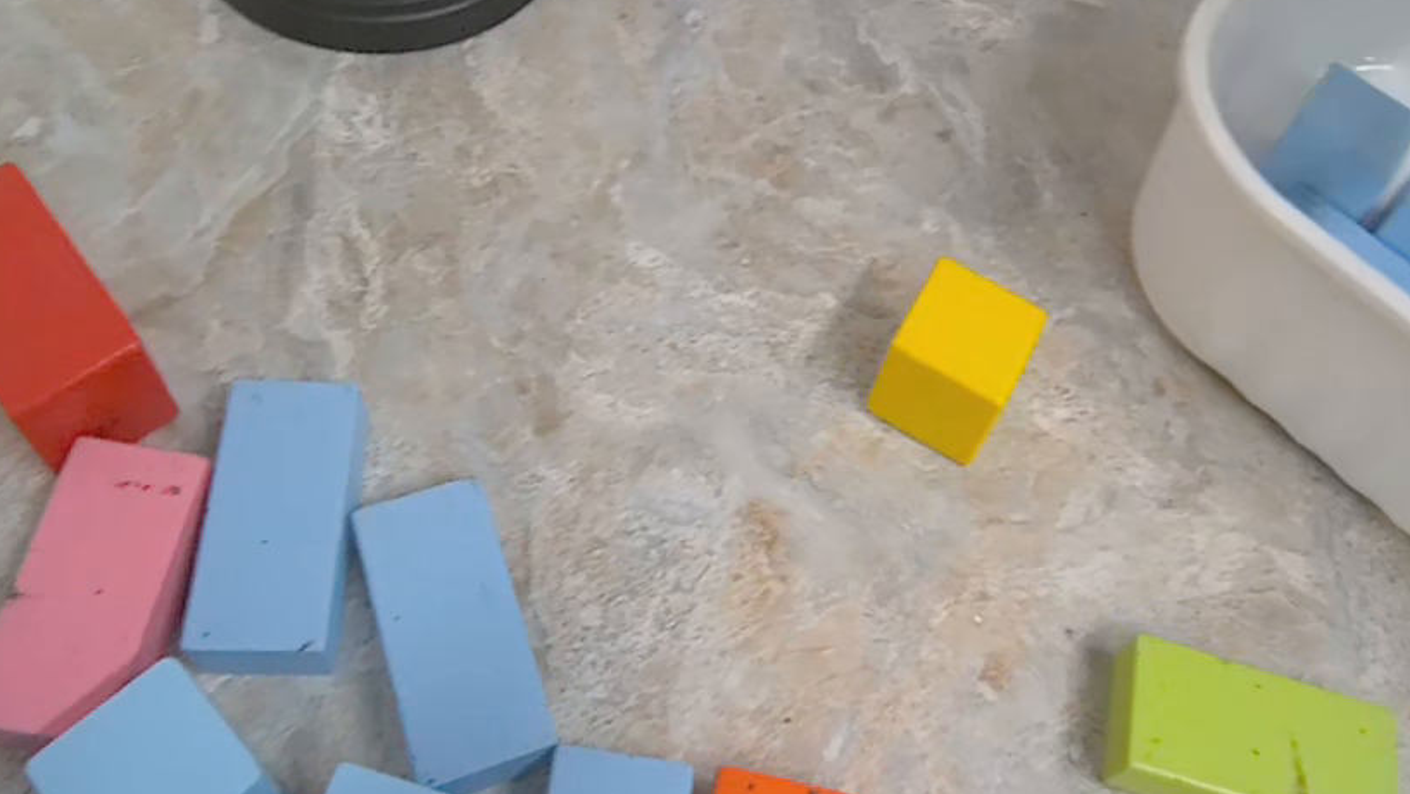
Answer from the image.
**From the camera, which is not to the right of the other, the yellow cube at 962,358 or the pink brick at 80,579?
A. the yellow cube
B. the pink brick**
B

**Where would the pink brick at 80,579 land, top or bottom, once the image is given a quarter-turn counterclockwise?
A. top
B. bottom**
B

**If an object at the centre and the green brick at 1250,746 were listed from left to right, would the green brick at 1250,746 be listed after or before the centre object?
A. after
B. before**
A

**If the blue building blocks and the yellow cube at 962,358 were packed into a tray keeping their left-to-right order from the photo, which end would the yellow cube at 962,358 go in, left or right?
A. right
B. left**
A

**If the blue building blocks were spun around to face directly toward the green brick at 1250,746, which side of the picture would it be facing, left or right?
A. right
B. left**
A

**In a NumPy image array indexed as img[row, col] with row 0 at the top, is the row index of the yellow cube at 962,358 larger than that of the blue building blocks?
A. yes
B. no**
B

